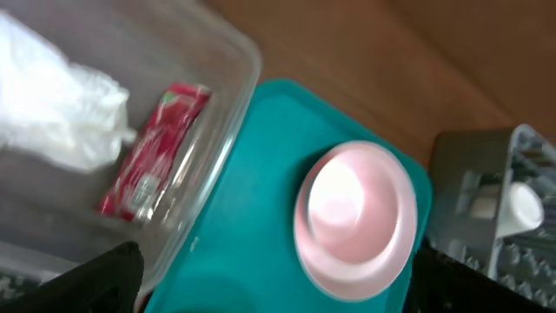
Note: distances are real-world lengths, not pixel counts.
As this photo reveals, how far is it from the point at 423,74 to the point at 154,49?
0.388m

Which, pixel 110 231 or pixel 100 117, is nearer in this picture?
pixel 100 117

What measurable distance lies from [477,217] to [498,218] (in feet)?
0.077

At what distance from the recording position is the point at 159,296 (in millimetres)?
255

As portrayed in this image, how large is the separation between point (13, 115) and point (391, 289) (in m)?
0.439

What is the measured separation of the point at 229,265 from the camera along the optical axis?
0.291 metres

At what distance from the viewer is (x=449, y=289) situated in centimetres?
7.6

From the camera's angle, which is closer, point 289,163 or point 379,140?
point 289,163

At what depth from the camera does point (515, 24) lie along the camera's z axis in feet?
1.221

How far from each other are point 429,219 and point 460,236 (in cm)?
4.9

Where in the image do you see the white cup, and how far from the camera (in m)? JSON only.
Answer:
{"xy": [512, 204], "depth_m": 0.331}

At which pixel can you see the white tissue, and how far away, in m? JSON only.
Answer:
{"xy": [61, 104], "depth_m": 0.210}

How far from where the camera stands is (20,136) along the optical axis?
7.84 inches

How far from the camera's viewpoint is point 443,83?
0.459m

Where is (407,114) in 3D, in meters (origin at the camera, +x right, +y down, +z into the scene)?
(0.190, -0.064, 0.418)

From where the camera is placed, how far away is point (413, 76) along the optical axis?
16.90 inches

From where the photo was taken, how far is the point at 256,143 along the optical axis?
12.27 inches

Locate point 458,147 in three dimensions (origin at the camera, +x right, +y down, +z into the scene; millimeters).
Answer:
(263, -15, 411)

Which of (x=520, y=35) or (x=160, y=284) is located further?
(x=520, y=35)

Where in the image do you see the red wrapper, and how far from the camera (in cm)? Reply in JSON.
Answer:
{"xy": [152, 151], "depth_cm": 24.8}
